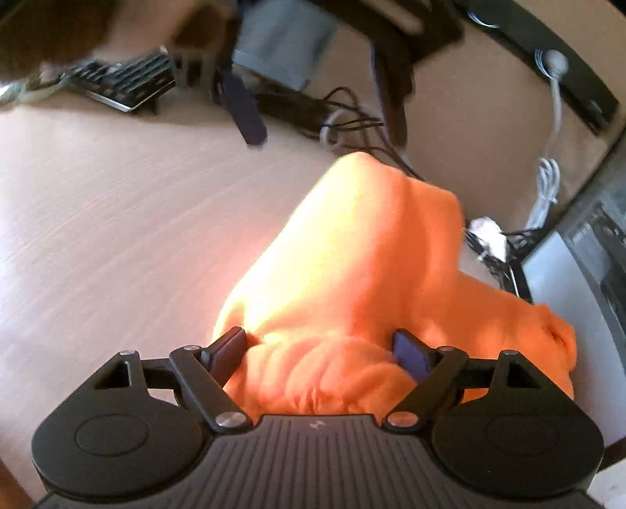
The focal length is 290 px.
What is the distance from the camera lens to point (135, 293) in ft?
0.47

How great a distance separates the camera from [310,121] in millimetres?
410

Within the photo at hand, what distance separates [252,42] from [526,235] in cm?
47.8

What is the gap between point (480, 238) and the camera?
398mm

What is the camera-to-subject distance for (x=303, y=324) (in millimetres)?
121

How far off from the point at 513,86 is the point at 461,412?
1.594 feet

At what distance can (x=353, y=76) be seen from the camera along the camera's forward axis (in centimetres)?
40.1

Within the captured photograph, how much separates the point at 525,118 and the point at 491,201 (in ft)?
0.52

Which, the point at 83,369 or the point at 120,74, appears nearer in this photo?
the point at 83,369

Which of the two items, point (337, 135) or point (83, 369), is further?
point (337, 135)

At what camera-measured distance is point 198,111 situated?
31.6 cm

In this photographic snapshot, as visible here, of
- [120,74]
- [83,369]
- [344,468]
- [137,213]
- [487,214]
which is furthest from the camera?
[487,214]

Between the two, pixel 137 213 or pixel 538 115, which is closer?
pixel 137 213

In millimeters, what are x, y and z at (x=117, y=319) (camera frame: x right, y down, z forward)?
(-105, 29, 128)

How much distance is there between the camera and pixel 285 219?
0.24 m

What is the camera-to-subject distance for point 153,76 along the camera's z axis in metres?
0.26

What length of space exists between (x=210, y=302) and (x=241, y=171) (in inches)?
5.89

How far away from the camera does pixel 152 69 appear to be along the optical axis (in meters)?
0.27

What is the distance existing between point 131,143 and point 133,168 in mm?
44

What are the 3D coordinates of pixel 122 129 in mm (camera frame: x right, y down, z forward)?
(-198, -137, 229)

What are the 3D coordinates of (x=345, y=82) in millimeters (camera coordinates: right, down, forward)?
(44, -290, 410)

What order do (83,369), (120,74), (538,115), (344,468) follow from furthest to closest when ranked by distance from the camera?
(538,115) → (120,74) → (83,369) → (344,468)

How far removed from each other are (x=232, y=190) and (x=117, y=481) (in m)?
0.23
